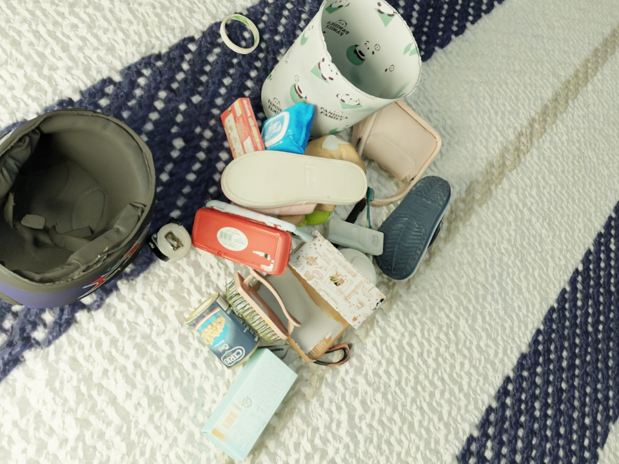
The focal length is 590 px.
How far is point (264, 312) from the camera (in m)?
0.969
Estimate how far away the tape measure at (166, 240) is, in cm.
101.6
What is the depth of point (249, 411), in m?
0.961
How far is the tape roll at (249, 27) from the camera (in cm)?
123.1
